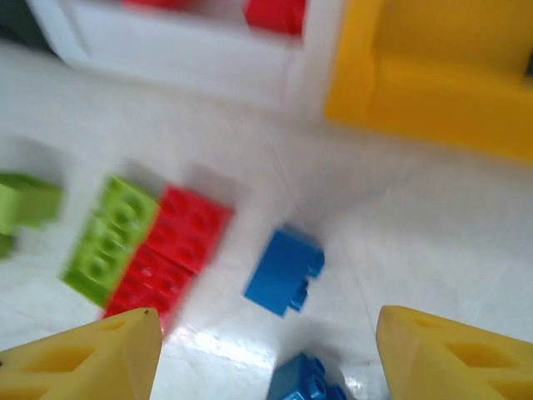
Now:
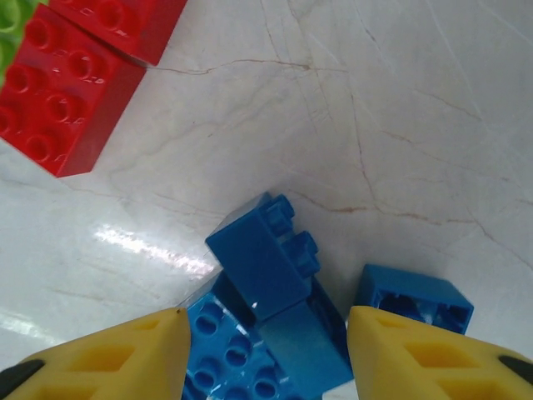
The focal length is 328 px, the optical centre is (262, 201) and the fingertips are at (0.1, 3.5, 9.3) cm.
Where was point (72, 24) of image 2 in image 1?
[161, 257]
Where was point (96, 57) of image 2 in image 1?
[175, 278]
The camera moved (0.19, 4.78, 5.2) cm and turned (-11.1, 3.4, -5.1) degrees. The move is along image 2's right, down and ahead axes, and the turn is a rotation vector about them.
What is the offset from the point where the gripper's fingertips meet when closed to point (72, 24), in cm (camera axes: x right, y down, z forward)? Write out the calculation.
Same point in image 1: (161, 257)
Lens distortion: small
With the camera's turn undone = (161, 257) rotated by (11.1, -3.4, 5.1) degrees = (139, 183)
Shift in y = 183 − 24 = 159 px
Pixels from centre = 183 − 201 = -18 px
Depth = (focal length × move down − pixels from centre × move ahead) ÷ shift = (328 × 4.78 − (-18) × 5.2) ÷ 159 = (1567.84 − (-93.6)) ÷ 159 = 1661.44 ÷ 159 = 10.4 cm
Right of the camera = (x − centre x) × depth ÷ focal length = (72 − 262) × 10.4 ÷ 328 = -6.0 cm
Down from the camera = (y − centre y) × depth ÷ focal length = (24 − 201) × 10.4 ÷ 328 = -5.6 cm
From the fingertips = (right, down, depth) − fingertips = (-6.0, -5.6, 10.4) − (0.1, 3.5, 9.3) = (-6.1, -9.1, 1.1) cm
Between the fingers? no
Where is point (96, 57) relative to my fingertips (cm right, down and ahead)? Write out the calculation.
Same point in image 1: (175, 278)
Lens distortion: small
With the camera's turn undone = (175, 278) rotated by (11.1, -3.4, 5.1) degrees = (152, 205)
Shift in y = 205 − 57 = 148 px
Pixels from centre = 205 − 201 = 4 px
Depth = (focal length × move down − pixels from centre × move ahead) ÷ shift = (328 × 4.78 − 4 × 5.2) ÷ 148 = (1567.84 − 20.8) ÷ 148 = 1547.04 ÷ 148 = 10.5 cm
Right of the camera = (x − centre x) × depth ÷ focal length = (96 − 262) × 10.5 ÷ 328 = -5.3 cm
Down from the camera = (y − centre y) × depth ÷ focal length = (57 − 201) × 10.5 ÷ 328 = -4.6 cm
From the fingertips = (right, down, depth) − fingertips = (-5.3, -4.6, 10.5) − (0.1, 3.5, 9.3) = (-5.4, -8.1, 1.2) cm
Between the fingers? no
